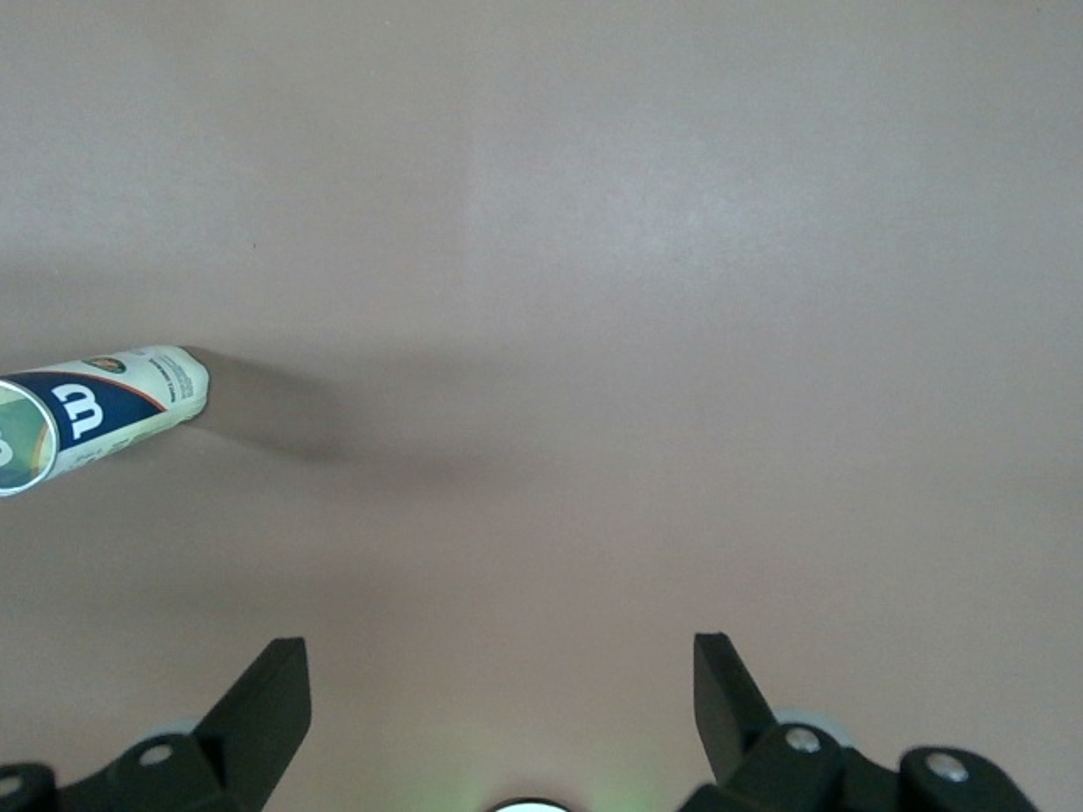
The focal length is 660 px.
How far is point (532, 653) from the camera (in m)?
0.663
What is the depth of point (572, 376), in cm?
60.4
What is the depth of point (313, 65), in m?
0.550
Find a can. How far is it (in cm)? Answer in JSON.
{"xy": [73, 413], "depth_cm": 42.9}
